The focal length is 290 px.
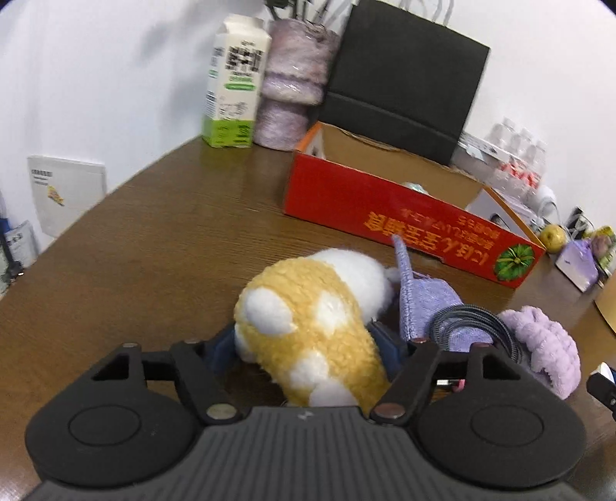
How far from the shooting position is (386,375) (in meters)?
0.112

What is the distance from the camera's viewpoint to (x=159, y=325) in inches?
6.34

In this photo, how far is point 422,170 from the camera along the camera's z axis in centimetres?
46.0

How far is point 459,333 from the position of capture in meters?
0.209

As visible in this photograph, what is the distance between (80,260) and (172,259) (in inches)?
3.26

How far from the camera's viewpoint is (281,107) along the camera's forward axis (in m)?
0.445

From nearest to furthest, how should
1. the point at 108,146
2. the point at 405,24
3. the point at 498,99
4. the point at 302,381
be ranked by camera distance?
the point at 302,381
the point at 405,24
the point at 498,99
the point at 108,146

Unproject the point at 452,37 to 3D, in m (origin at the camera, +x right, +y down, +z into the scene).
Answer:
(0.252, -0.377, 0.336)

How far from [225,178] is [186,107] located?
356mm

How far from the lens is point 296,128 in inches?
18.74

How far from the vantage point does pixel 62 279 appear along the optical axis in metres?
0.159

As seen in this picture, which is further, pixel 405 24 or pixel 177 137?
pixel 177 137

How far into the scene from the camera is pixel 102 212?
23.4cm

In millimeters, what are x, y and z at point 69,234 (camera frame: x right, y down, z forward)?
(-218, -21, 196)

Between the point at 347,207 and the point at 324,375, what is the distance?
20.7cm

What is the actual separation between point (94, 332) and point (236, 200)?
0.207 meters

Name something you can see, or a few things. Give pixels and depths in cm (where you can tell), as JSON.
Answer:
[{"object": "plush toy", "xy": [308, 320], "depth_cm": 11.7}, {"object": "coiled cable", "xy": [466, 320]}, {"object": "purple pouch", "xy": [420, 297], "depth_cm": 23.5}, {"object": "red cardboard box", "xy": [385, 208], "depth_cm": 27.8}]

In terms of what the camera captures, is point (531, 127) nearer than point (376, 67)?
No
